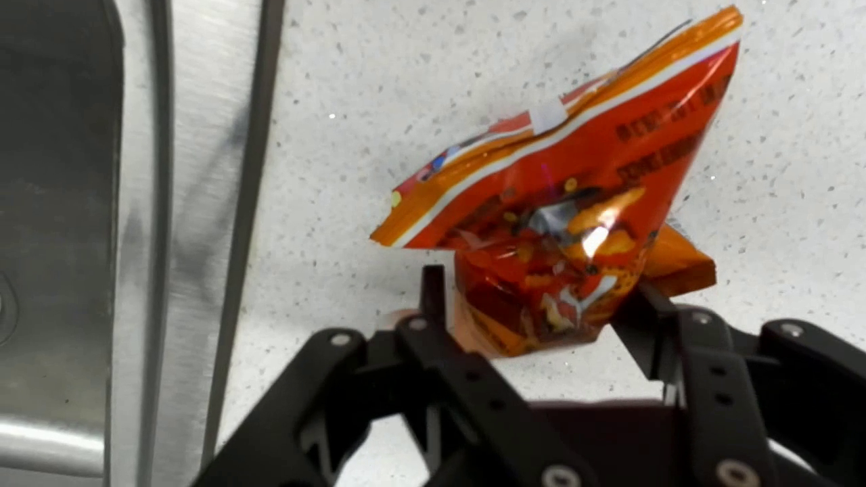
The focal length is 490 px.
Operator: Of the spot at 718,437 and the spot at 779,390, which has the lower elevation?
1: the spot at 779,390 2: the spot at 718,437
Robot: 1
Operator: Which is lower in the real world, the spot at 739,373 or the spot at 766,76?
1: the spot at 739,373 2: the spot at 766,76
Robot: 2
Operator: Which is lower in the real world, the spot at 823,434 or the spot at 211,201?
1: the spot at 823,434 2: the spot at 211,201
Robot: 2
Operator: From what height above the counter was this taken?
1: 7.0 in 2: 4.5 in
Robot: 1
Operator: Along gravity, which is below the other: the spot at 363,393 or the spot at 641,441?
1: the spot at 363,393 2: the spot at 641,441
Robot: 1
